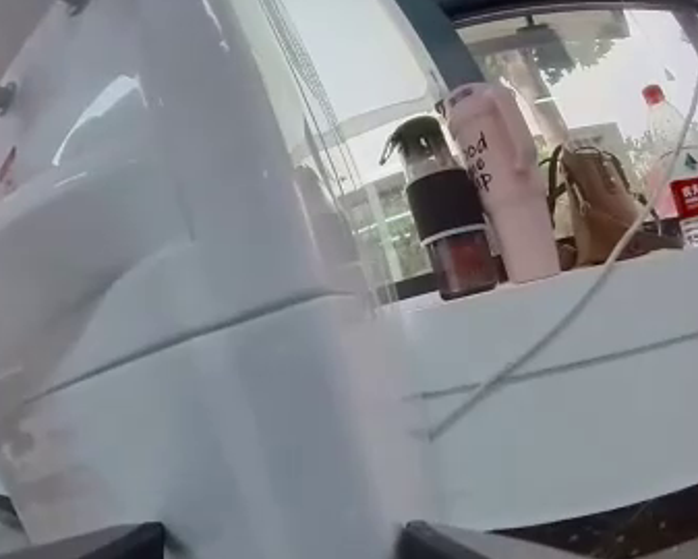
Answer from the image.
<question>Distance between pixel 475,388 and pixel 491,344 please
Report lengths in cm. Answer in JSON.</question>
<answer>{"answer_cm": 5.0}</answer>
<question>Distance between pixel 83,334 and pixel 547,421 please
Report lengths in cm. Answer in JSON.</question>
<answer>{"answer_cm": 40.7}</answer>
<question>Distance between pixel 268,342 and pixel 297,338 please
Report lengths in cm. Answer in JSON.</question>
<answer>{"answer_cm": 0.7}</answer>
